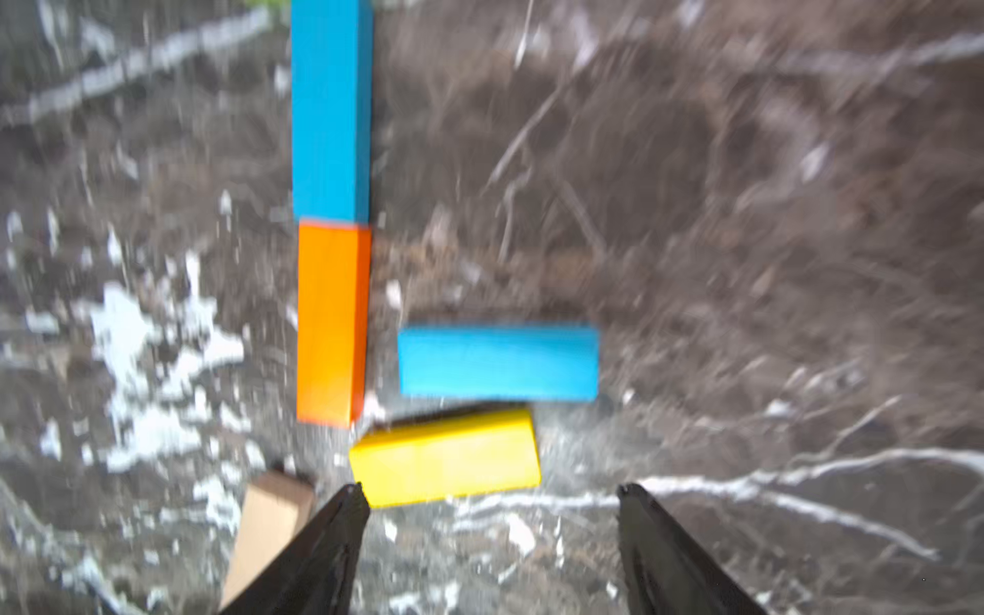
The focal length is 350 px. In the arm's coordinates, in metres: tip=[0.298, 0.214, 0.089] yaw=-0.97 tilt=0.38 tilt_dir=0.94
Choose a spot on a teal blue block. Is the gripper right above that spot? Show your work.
Teal blue block: at (456, 362)
Going straight down, the gripper lands at: (509, 404)
Offset right in the picture ≈ -0.024 m
Offset up in the picture ≈ 0.022 m
Picture right, in the arm's axes = (cos(yaw), sin(yaw)) = (cos(-0.97), sin(-0.97)) = (0.565, -0.825)
Picture up, in the arm's axes = (-sin(yaw), cos(yaw)) = (0.825, 0.565)
Move = offset right × picture right + offset up × picture up = -0.024 × (0.565, -0.825) + 0.022 × (0.825, 0.565) = (0.005, 0.032) m
Goal = tip + move = (0.298, 0.214) + (0.005, 0.032) = (0.303, 0.246) m
Distance to move = √(0.005² + 0.032²) = 0.032 m
Lined up (within 0.02 m)? 0.032 ≥ 0.02, so no
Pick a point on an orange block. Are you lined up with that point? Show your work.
Orange block: at (333, 248)
Going straight down, the gripper lands at: (509, 404)
Offset right in the picture ≈ -0.080 m
Offset up in the picture ≈ 0.069 m
Picture right, in the arm's axes = (cos(yaw), sin(yaw)) = (cos(-0.97), sin(-0.97)) = (0.565, -0.825)
Picture up, in the arm's axes = (-sin(yaw), cos(yaw)) = (0.825, 0.565)
Move = offset right × picture right + offset up × picture up = -0.080 × (0.565, -0.825) + 0.069 × (0.825, 0.565) = (0.012, 0.105) m
Goal = tip + move = (0.298, 0.214) + (0.012, 0.105) = (0.310, 0.319) m
Distance to move = √(0.012² + 0.105²) = 0.106 m
Lined up (within 0.02 m)? 0.106 ≥ 0.02, so no
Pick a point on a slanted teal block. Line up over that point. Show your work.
Slanted teal block: at (329, 24)
Going straight down, the gripper lands at: (509, 404)
Offset right in the picture ≈ -0.075 m
Offset up in the picture ≈ 0.154 m
Picture right, in the arm's axes = (cos(yaw), sin(yaw)) = (cos(-0.97), sin(-0.97)) = (0.565, -0.825)
Picture up, in the arm's axes = (-sin(yaw), cos(yaw)) = (0.825, 0.565)
Move = offset right × picture right + offset up × picture up = -0.075 × (0.565, -0.825) + 0.154 × (0.825, 0.565) = (0.085, 0.149) m
Goal = tip + move = (0.298, 0.214) + (0.085, 0.149) = (0.383, 0.363) m
Distance to move = √(0.085² + 0.149²) = 0.172 m
Already lined up (within 0.02 m)? 0.172 ≥ 0.02, so no
